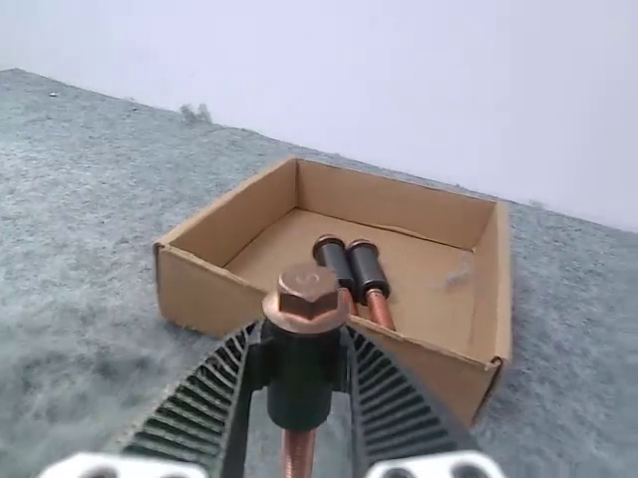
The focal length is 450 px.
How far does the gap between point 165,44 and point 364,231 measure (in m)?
0.355

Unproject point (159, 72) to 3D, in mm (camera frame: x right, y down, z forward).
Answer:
(-201, -198, 533)

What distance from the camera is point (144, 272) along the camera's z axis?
253 millimetres

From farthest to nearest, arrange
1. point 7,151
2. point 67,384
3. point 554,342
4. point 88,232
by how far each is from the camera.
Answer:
point 7,151
point 88,232
point 554,342
point 67,384

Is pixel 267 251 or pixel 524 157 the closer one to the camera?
pixel 267 251

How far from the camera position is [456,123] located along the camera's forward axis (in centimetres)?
42.1

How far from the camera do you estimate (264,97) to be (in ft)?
1.605

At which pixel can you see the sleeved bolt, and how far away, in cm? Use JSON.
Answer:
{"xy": [306, 298], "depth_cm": 10.1}

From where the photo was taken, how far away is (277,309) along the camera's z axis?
0.107 metres

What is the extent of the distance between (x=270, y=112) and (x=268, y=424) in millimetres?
384

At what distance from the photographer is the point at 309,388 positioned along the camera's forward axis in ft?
0.360

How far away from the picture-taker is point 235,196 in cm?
26.0

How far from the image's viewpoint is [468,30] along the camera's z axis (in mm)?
384

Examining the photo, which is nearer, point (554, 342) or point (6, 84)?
point (554, 342)

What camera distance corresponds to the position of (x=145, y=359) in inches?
7.59

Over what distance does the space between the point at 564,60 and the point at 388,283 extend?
0.260 metres

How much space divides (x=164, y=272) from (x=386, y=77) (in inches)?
12.19

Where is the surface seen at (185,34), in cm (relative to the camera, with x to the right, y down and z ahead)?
(-15.8, -22.6, 49.7)
